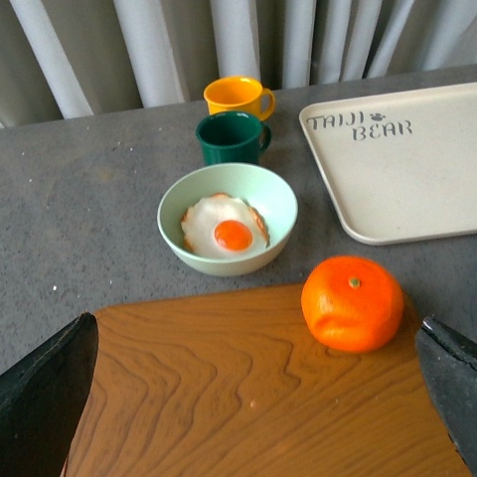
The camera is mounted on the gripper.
Input: Compared with the jaws, is the orange on the left or the right?
Output: right
Input: How far forward must the end effector still travel before its fingertips come level with the orange? Use cm. No need to be exact. Number only.
Output: 14
